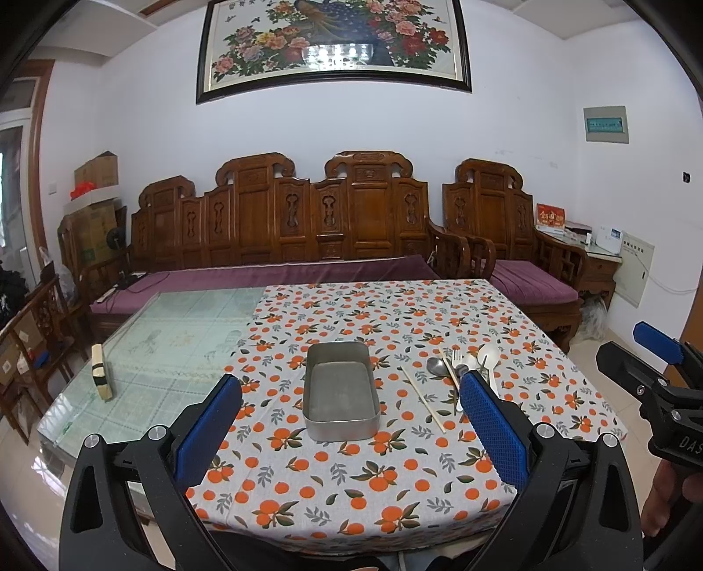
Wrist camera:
What distance is there between the surface at (419, 393) and the surface at (299, 368), in centimetres?
Around 25.6 centimeters.
What's the range from the camera to the surface at (531, 212), in centimetres?
Depth: 150.7 centimeters.
Checking: how far is the surface at (419, 393) from my camera right now, in centimetres?
Roughly 48.4 centimeters from the viewpoint.
What depth would a depth sensor at the camera report for the surface at (299, 368), in centimetres?
Close to 56.2 centimeters.
Determine whether the surface at (319, 290) or the surface at (284, 107) is closer to the camera.
It looks like the surface at (319, 290) is nearer.
How far off is the surface at (215, 294) from whoever took this picture, in centimetres?
Around 91.1 centimeters.
How far away from the viewer does the surface at (322, 290) sit, in centimetres?
That's 92.1 centimeters.
Based on this photo, what's the distance between the surface at (284, 107) and the surface at (322, 290), in centimetres?
Roughly 125.0 centimeters in a straight line.
